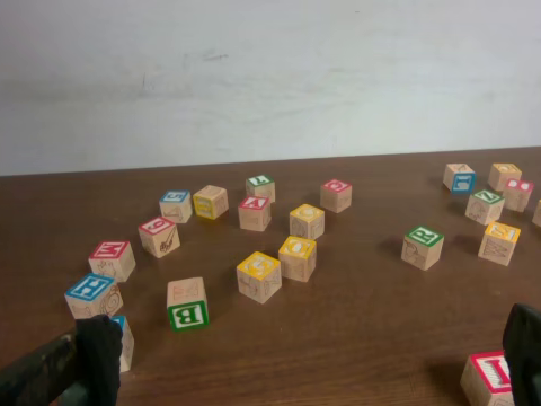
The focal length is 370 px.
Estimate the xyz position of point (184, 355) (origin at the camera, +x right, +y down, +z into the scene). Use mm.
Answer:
(-68, 121, 296)

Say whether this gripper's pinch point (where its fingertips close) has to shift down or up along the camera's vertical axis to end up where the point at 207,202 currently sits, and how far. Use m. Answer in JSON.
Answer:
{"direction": "up", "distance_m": 0.035}

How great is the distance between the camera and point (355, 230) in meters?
0.442

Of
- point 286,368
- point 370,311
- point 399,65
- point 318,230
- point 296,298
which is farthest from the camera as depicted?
point 399,65

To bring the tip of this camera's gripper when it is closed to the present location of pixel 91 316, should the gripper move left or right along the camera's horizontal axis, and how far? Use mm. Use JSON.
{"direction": "left", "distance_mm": 158}

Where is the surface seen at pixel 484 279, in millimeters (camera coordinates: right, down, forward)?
(216, 77, 352)

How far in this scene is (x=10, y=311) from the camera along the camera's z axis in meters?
0.358

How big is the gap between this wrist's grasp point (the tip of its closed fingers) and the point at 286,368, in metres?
0.204

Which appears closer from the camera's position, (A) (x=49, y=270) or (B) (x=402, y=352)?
(B) (x=402, y=352)

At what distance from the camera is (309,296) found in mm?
343

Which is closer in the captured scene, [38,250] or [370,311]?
[370,311]

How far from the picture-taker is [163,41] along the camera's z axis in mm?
548

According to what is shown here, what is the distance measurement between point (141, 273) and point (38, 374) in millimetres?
334

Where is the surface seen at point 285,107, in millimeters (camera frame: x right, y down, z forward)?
(26, -157, 603)

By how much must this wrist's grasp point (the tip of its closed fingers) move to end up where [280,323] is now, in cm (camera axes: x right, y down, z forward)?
(0.1, 7.0, 22.2)

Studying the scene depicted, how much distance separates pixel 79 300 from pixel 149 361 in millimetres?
81

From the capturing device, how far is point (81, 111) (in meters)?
0.595

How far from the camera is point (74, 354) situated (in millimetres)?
80

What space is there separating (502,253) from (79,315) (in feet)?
1.349

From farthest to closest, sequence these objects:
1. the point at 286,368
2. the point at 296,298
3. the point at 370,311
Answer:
the point at 296,298
the point at 370,311
the point at 286,368

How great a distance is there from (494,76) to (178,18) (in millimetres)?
515

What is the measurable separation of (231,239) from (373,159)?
320 millimetres

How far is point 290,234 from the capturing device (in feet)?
1.435

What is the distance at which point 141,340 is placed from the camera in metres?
0.314

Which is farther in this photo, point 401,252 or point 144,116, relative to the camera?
point 144,116

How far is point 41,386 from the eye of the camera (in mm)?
70

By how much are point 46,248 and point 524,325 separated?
0.486m
